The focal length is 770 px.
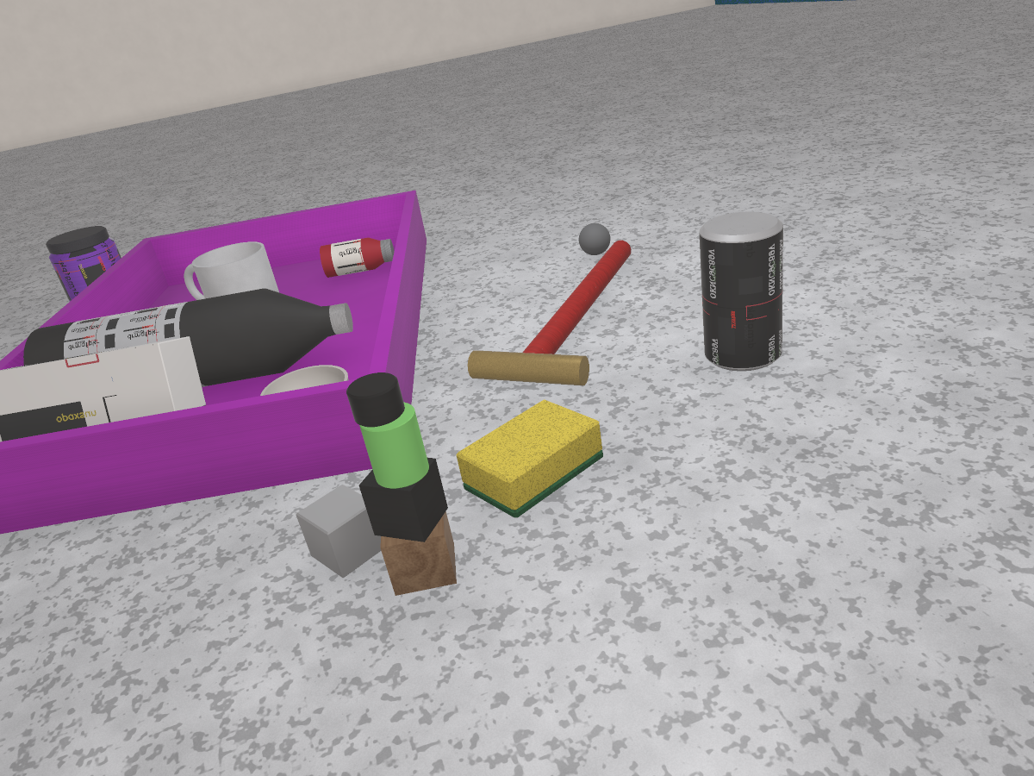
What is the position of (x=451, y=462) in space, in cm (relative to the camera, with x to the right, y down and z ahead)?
(-5.2, 5.9, 60.8)

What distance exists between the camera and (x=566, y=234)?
106.5 cm

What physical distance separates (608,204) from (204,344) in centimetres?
64.6

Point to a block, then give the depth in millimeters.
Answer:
(405, 506), 454 millimeters

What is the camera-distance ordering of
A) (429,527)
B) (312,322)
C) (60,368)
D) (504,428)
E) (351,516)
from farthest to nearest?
(312,322) → (60,368) → (504,428) → (351,516) → (429,527)

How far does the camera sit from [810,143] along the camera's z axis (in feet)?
4.204

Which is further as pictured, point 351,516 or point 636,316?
point 636,316

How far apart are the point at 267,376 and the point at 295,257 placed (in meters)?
0.382

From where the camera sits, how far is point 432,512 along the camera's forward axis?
0.471 meters

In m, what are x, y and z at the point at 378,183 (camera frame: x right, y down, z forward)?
(-0.277, -0.409, 1.536)

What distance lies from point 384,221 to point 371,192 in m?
0.391

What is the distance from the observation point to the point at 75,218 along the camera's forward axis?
1708 mm

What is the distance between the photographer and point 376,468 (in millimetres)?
448

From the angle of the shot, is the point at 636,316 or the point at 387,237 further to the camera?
the point at 387,237

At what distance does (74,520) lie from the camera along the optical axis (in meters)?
0.620

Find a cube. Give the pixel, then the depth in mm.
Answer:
(339,530), 495 mm

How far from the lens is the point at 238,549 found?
0.553m

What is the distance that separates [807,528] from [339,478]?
35.1 cm

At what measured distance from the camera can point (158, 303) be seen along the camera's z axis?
107.4cm
